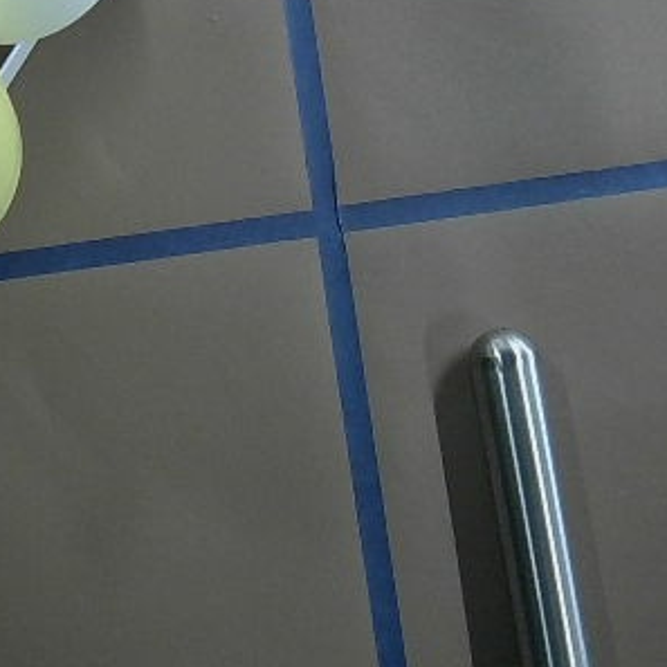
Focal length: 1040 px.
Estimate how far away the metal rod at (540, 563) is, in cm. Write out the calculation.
True span ≈ 1.9 cm
Opposite edges: (515, 568), (570, 558)
Span in the image = √((570 - 515)² + (568 - 558)²) = 56 px
Distance from the camera = focal length · true span / span in the image = 1040 · 1.9 / 56 = 35.3 cm
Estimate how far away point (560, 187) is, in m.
0.375
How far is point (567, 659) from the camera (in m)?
0.350
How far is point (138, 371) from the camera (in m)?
0.373
